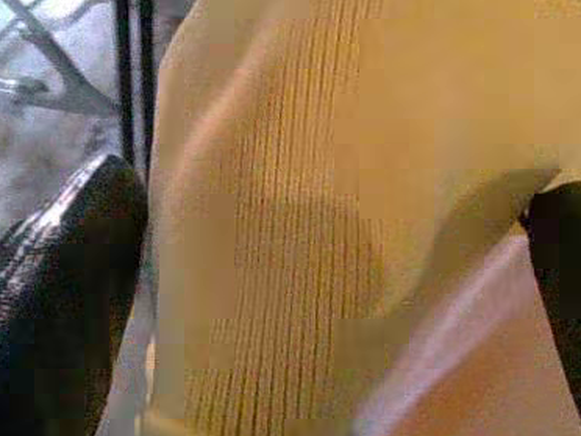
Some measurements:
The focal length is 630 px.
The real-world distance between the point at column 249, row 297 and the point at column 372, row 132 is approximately 2.6 centimeters.
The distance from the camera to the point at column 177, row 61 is 9.7 centimeters.
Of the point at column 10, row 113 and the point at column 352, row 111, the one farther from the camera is the point at column 10, row 113.
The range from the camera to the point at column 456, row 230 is 8.7 centimeters.
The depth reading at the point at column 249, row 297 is 7.8 centimeters.
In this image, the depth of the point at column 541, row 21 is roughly 8.8 centimeters.
